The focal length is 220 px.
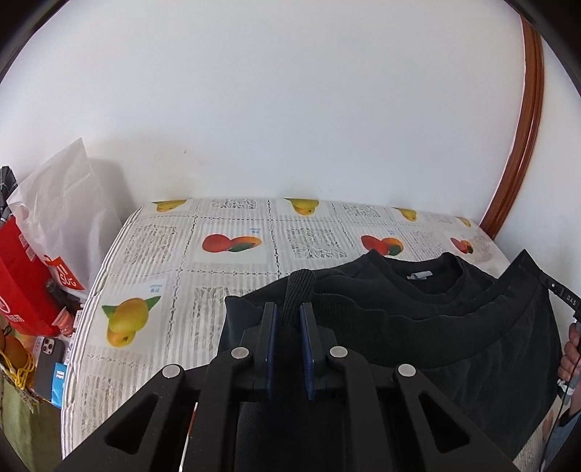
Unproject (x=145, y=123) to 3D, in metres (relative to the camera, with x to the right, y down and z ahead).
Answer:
(-0.235, -0.214, 0.270)

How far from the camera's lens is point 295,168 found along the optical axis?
377 mm

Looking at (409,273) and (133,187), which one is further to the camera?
(133,187)

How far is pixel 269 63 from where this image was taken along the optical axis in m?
0.246

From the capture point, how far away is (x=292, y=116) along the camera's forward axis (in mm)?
312

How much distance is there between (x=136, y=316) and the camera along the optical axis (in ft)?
0.653

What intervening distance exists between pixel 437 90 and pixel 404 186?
0.235 m

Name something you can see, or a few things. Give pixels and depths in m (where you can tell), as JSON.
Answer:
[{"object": "phone", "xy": [49, 367]}, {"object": "white bag", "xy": [62, 196]}, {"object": "red bag", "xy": [22, 276]}, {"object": "ribbed hem", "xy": [300, 287]}, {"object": "black sweatshirt", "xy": [418, 301], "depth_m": 0.246}, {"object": "fruit-print cloth", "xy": [163, 254], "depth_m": 0.273}]

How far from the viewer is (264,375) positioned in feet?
0.227

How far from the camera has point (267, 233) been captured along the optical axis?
1.089 feet

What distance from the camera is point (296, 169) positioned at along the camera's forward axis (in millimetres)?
377

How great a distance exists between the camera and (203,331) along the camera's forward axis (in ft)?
0.683

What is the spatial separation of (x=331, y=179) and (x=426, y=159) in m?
0.227

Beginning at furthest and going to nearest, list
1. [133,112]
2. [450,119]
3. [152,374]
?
[450,119] > [133,112] > [152,374]

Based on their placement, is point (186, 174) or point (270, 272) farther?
point (186, 174)

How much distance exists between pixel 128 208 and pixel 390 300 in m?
0.482

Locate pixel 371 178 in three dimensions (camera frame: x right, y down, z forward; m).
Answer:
(0.169, -0.148, 0.406)

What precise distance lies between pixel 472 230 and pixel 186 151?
707 millimetres
